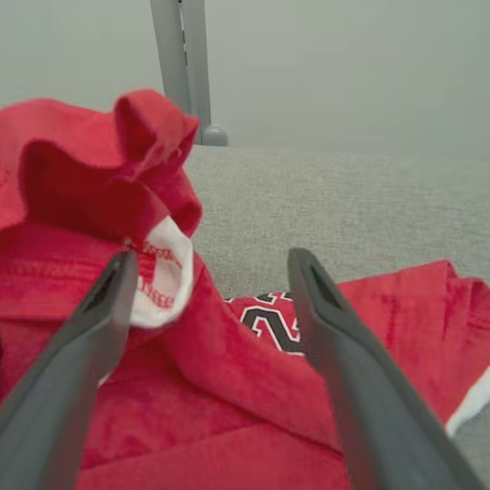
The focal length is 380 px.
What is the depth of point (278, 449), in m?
0.113
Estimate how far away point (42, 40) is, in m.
0.593
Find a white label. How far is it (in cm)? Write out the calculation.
Position in the image: (168, 279)
Edges: (157, 327), (174, 221)
Apparent size = √((174 - 157)² + (327 - 221)²) = 107 px
True size ≈ 3.0 cm
Distance = focal length × true size / apparent size = 380 × 3.0 / 107 = 10.7 cm
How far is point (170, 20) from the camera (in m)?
0.524
